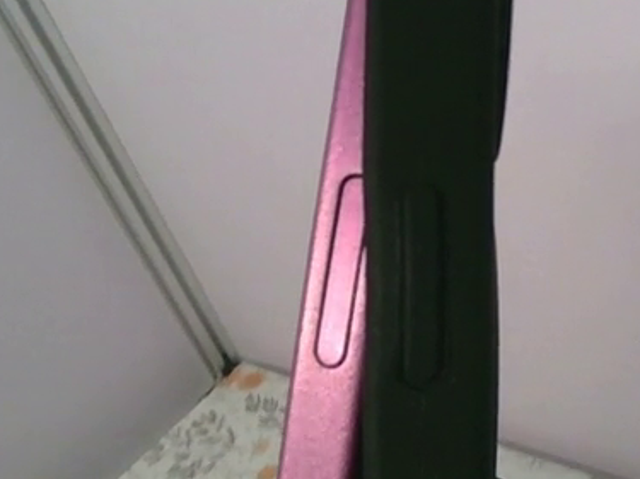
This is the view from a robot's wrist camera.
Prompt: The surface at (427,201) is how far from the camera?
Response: 65 millimeters

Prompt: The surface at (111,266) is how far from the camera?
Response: 768 millimeters

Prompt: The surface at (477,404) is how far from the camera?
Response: 64 millimeters

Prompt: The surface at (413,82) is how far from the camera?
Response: 65 millimeters

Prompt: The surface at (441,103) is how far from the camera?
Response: 65 millimeters

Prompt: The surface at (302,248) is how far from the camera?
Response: 633 millimeters

